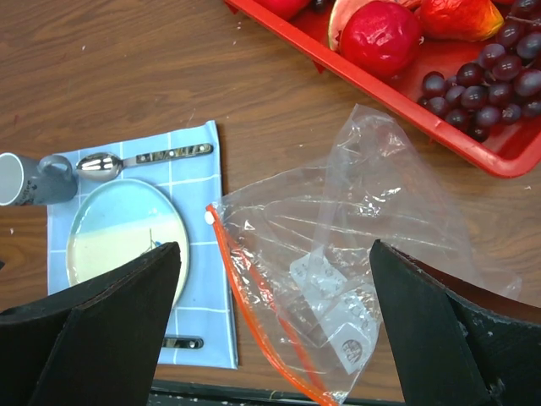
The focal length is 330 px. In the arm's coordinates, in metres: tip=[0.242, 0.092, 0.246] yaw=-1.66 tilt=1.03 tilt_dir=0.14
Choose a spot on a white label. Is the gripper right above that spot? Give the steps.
White label: at (350, 329)
Going straight down, the gripper lands at: (349, 246)
Gap right in the picture ≈ 0.000 m
Gap up in the picture ≈ -0.088 m
Picture right, in the arm's axes = (cos(yaw), sin(yaw)) = (cos(-1.66), sin(-1.66)) = (-0.089, -0.996)
Picture up, in the arm's axes = (-sin(yaw), cos(yaw)) = (0.996, -0.089)
Move = gap right × picture right + gap up × picture up = 0.000 × (-0.089, -0.996) + (-0.088) × (0.996, -0.089) = (-0.088, 0.008) m
Target = tip + move = (0.242, 0.092) + (-0.088, 0.008) = (0.154, 0.100) m
Distance to move = √((-0.088)² + 0.008²) = 0.088 m
Lined up (within 0.02 m)? 0.088 ≥ 0.02, so no
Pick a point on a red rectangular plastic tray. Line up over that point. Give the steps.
Red rectangular plastic tray: at (510, 160)
Going straight down, the gripper lands at: (349, 246)
Gap right in the picture ≈ 0.136 m
Gap up in the picture ≈ 0.066 m
Picture right, in the arm's axes = (cos(yaw), sin(yaw)) = (cos(-1.66), sin(-1.66)) = (-0.089, -0.996)
Picture up, in the arm's axes = (-sin(yaw), cos(yaw)) = (0.996, -0.089)
Move = gap right × picture right + gap up × picture up = 0.136 × (-0.089, -0.996) + 0.066 × (0.996, -0.089) = (0.054, -0.141) m
Target = tip + move = (0.242, 0.092) + (0.054, -0.141) = (0.296, -0.049) m
Distance to move = √(0.054² + (-0.141)²) = 0.151 m
Already lined up (within 0.02 m)? 0.151 ≥ 0.02, so no
